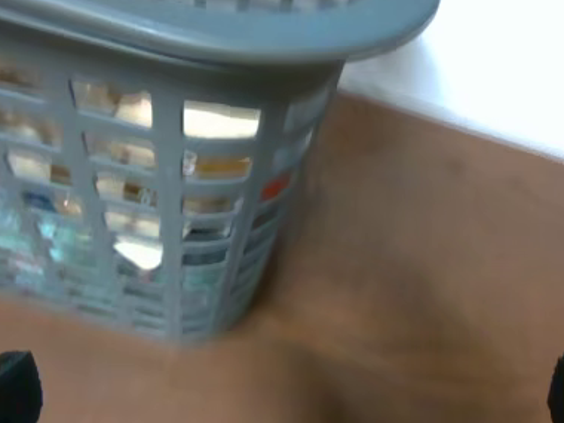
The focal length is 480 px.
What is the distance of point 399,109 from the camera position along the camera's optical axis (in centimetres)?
59.9

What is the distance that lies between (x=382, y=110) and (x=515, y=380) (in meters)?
0.346

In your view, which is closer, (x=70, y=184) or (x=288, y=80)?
(x=288, y=80)

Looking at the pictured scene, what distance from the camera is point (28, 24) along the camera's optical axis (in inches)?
4.65

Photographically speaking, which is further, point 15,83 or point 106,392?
point 106,392

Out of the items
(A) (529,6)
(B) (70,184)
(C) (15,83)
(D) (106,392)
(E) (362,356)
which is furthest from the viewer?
(A) (529,6)

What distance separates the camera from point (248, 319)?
14.82 inches

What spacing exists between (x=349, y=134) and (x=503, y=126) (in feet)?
0.637

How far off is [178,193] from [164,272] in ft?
0.222

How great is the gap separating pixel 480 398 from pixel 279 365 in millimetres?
155

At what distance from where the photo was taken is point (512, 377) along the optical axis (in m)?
0.374

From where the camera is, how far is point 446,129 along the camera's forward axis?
0.584 metres

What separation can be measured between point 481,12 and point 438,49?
0.192 feet

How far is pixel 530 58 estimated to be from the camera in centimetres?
51.1

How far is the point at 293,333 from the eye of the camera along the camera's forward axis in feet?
1.226

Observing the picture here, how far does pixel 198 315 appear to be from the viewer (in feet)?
0.962

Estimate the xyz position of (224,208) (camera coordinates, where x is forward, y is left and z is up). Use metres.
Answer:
(0.206, 0.024, 0.001)

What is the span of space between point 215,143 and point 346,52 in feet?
0.207

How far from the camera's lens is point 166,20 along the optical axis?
0.113 metres

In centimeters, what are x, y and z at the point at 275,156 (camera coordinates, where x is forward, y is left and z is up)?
(18.6, 0.2, 2.1)

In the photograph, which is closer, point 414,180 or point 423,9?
point 423,9

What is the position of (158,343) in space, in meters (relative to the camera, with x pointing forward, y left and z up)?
(0.350, 0.089, -0.096)

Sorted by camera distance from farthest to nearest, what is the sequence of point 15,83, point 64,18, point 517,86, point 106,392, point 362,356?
point 517,86 > point 362,356 > point 106,392 > point 15,83 > point 64,18
